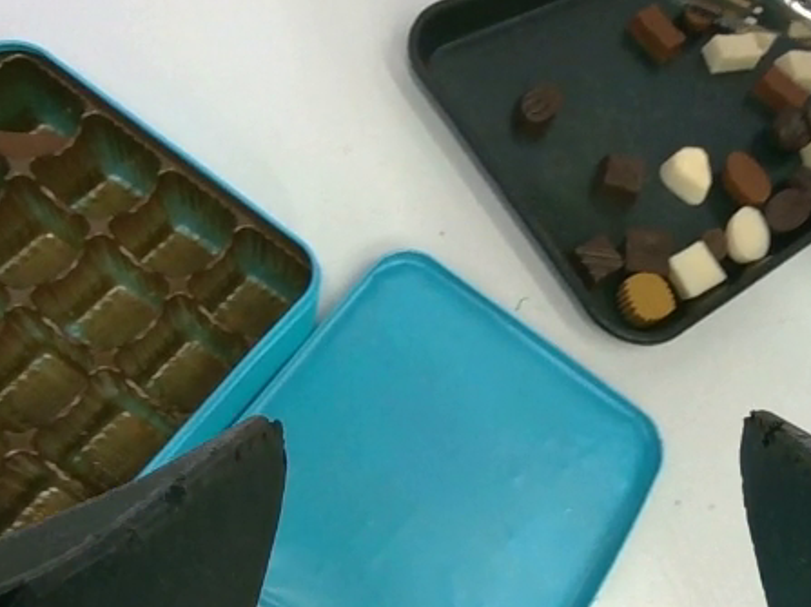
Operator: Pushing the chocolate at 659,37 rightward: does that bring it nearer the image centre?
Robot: no
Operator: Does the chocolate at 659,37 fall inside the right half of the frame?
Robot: yes
